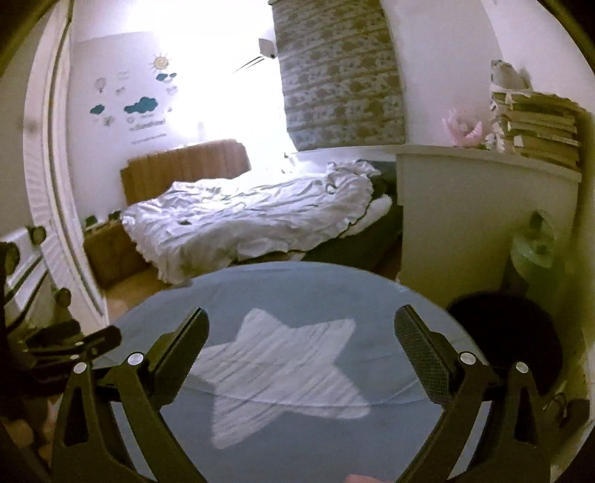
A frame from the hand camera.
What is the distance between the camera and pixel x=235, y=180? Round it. About 8 ft
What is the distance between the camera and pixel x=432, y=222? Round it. About 2 ft
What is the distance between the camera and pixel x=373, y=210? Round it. About 4 ft
